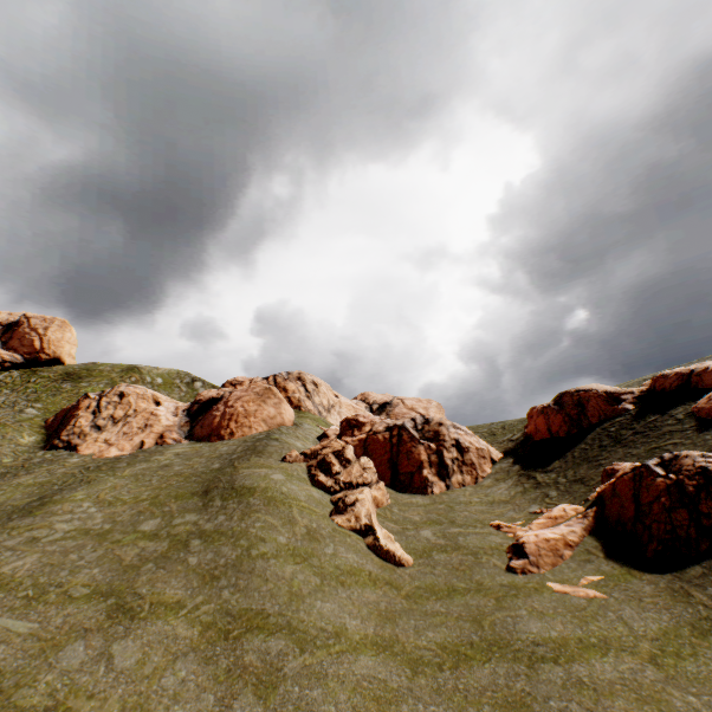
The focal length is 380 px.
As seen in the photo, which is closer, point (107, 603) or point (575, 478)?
point (107, 603)

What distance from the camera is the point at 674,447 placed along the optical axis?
18.8 meters

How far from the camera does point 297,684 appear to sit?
367 inches

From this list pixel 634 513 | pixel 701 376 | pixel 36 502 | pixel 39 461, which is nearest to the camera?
pixel 634 513

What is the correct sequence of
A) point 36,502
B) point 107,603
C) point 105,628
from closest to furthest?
1. point 105,628
2. point 107,603
3. point 36,502

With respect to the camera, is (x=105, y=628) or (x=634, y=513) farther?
(x=634, y=513)

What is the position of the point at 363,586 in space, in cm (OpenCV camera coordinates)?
(27, 843, 1359)

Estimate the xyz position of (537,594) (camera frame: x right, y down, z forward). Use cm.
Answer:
(623, 823, 1286)

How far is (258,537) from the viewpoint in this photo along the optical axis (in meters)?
15.2

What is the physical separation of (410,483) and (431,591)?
12.1m

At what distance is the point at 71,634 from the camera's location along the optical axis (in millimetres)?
10502

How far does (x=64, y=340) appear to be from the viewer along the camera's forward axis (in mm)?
60985

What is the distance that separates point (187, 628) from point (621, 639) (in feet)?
40.6

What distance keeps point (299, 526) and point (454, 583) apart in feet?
21.8

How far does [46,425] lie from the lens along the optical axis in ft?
120

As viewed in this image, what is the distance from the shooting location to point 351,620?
11.7 m

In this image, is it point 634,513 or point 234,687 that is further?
point 634,513

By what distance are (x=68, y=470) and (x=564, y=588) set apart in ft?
97.4

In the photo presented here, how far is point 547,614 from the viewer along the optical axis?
11717 mm

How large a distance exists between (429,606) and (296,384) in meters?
47.6

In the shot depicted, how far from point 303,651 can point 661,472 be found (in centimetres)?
1542

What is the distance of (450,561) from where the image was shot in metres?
15.7

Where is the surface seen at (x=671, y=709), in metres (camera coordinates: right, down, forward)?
(6.86, 7.72, 8.12)
